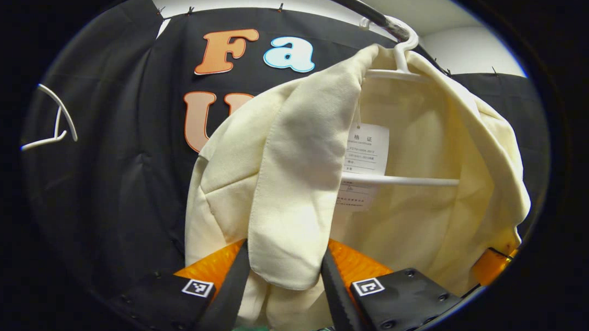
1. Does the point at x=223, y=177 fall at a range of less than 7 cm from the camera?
No
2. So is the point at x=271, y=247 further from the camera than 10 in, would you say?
No
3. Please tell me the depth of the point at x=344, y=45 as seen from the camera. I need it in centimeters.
Close to 67 cm.
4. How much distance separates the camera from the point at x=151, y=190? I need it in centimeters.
It's 63 cm away.
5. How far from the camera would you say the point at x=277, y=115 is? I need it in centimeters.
I'd say 11 cm.
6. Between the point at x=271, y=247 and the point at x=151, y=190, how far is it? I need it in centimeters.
Looks like 86 cm.
